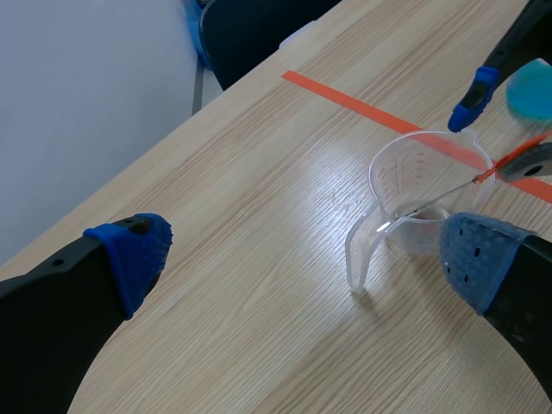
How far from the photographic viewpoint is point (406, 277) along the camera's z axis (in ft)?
1.04

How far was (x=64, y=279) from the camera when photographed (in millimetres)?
72

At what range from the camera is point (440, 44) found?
480mm

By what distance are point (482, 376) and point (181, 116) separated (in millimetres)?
1450

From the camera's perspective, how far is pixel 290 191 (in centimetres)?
41.0

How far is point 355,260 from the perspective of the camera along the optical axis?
29.6 cm

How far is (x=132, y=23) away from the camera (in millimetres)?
1244

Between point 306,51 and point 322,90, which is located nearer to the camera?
point 322,90

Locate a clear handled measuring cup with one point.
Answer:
(412, 194)

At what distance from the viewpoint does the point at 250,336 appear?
0.33 metres

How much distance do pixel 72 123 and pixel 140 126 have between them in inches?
12.38

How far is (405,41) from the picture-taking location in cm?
50.4

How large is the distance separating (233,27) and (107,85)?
1.934 ft

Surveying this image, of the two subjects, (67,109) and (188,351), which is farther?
(67,109)

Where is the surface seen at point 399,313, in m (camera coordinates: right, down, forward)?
(0.108, 0.089, 0.300)

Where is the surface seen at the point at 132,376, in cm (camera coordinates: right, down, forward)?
(-14.6, 16.3, 33.5)

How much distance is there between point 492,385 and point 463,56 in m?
0.41

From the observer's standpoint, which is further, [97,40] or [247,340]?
[97,40]
